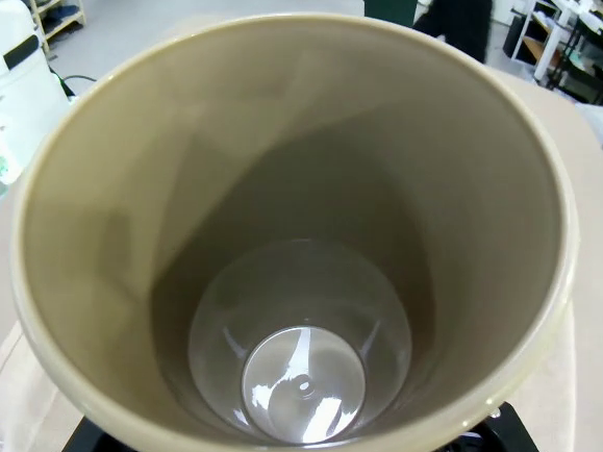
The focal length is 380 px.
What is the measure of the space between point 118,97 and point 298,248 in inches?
3.48

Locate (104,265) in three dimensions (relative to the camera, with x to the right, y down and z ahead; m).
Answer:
(-0.053, 0.010, 0.092)

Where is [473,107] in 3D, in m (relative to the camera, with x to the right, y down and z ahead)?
(0.045, -0.031, 0.088)

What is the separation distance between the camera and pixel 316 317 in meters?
0.15

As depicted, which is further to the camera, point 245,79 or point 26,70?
point 26,70

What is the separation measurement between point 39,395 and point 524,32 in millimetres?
3257

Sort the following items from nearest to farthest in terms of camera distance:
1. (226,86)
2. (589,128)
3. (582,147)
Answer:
(226,86), (582,147), (589,128)

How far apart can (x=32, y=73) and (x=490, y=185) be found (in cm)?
52.8

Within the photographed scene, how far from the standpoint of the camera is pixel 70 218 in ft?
0.26

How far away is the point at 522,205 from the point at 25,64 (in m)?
0.53

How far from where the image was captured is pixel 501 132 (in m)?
0.08

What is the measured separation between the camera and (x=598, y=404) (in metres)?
0.18

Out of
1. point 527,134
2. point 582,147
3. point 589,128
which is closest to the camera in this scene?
point 527,134

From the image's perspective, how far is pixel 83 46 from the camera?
2201 millimetres

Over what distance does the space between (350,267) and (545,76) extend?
9.116 ft

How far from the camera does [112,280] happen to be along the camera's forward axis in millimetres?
95

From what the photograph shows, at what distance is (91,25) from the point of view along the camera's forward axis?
2437 mm

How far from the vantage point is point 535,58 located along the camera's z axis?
7.287 ft

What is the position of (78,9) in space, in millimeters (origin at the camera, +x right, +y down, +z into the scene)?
(-1816, -1814, 2358)

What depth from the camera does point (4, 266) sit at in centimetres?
21.7

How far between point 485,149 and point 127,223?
10.1 cm

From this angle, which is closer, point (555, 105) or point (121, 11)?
point (555, 105)

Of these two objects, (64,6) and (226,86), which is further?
(64,6)
